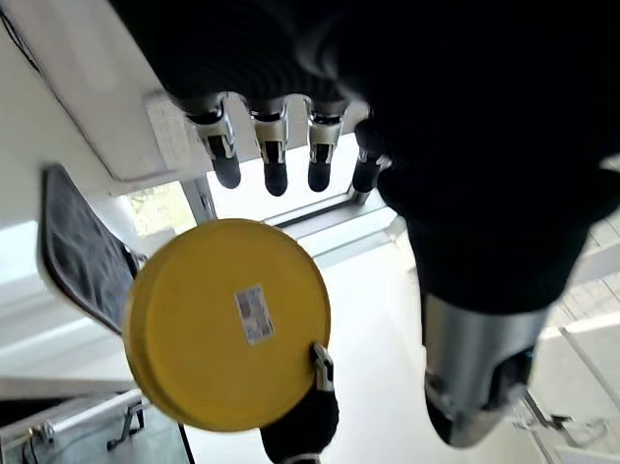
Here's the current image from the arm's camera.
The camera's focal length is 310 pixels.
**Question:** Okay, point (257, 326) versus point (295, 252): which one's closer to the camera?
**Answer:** When point (257, 326) and point (295, 252) are compared by distance to the camera, the closer is point (257, 326).

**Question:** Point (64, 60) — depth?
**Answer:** Measured from the camera, point (64, 60) is 544 mm away.

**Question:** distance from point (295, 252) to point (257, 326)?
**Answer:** Point (257, 326) lies at a distance from point (295, 252) of about 80 mm.

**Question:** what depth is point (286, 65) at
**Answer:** The range from the camera to point (286, 65) is 70 mm.

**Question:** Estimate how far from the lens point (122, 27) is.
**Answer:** The depth of point (122, 27) is 545 mm.

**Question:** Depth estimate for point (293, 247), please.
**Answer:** The estimated depth of point (293, 247) from the camera is 302 mm.

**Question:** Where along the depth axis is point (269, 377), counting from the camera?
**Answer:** The camera is separated from point (269, 377) by 259 mm.

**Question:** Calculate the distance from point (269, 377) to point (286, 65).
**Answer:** Between point (269, 377) and point (286, 65), the distance is 251 mm.

